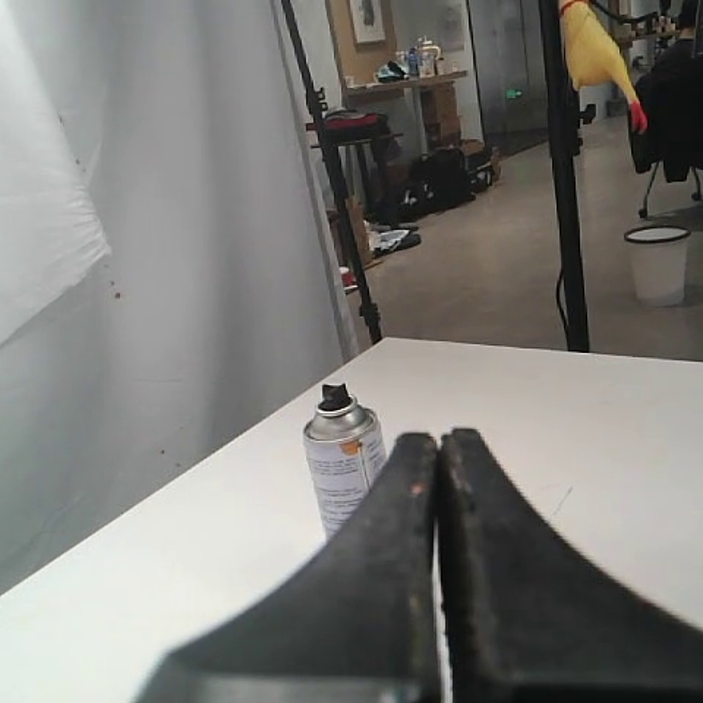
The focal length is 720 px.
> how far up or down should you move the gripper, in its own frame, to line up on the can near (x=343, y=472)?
down 22.2 cm
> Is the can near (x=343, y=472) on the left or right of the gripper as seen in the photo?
left
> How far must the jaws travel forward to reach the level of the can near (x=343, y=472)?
35.9 cm
